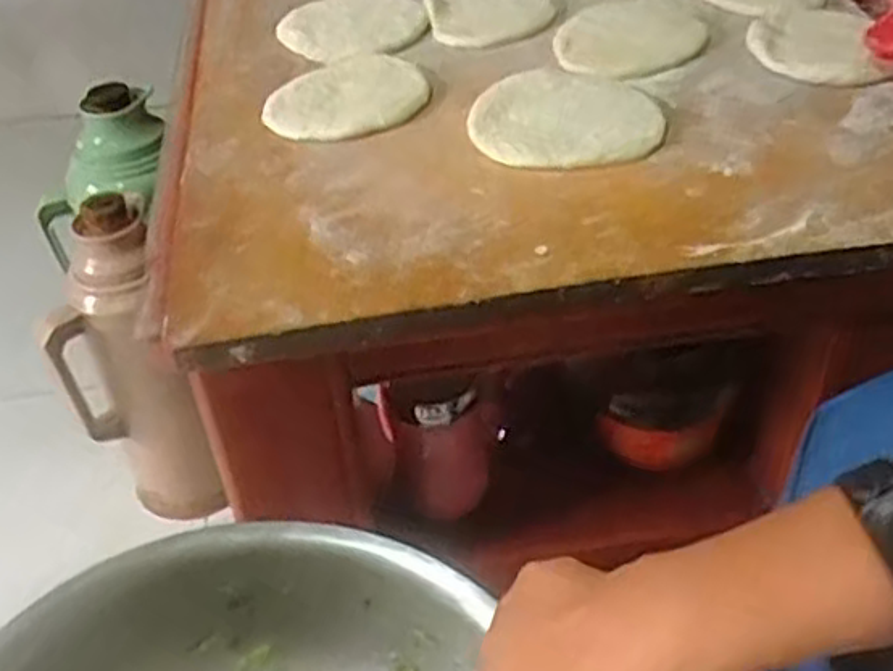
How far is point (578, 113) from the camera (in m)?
0.61
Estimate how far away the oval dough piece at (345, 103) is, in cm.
65.2
